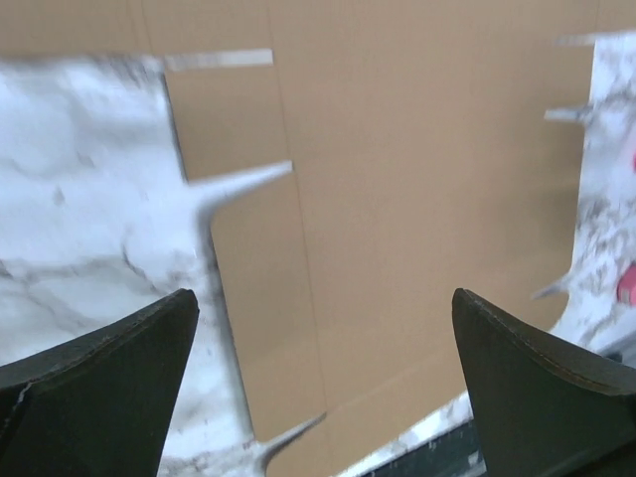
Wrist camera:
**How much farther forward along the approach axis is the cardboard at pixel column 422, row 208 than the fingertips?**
14.2 centimeters.

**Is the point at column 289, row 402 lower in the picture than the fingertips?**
Yes.

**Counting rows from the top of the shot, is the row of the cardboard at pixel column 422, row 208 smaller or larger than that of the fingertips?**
Smaller.

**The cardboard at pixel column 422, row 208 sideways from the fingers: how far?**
Right by 6.6 centimeters.

